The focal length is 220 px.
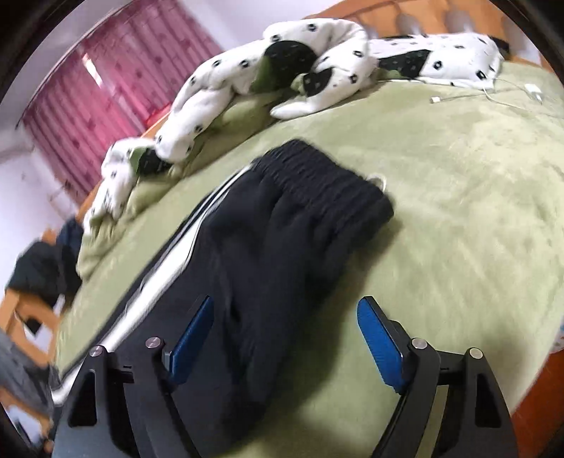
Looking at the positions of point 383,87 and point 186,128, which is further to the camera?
point 186,128

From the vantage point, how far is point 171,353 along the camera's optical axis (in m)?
0.06

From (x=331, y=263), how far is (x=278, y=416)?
10.1 cm

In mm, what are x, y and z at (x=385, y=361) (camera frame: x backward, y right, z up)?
(-69, 41, -53)

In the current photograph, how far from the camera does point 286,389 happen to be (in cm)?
10.5

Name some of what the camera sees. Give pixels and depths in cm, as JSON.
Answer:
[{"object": "ribbed waistband", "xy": [328, 183], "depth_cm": 15.4}]

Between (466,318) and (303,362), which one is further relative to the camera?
(303,362)

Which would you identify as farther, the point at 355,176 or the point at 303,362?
the point at 355,176

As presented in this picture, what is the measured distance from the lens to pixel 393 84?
418 mm

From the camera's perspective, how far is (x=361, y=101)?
15.85 inches

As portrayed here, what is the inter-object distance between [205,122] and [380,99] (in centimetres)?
45.1

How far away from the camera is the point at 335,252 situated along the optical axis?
0.13 meters

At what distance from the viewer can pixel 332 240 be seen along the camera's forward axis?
0.14 metres

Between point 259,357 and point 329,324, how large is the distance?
1.85 inches

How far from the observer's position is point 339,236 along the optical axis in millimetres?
134

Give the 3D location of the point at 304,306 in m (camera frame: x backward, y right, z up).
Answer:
(-0.124, 0.013, -0.046)

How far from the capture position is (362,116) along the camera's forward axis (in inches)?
13.14

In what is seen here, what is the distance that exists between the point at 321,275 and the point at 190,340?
0.275ft
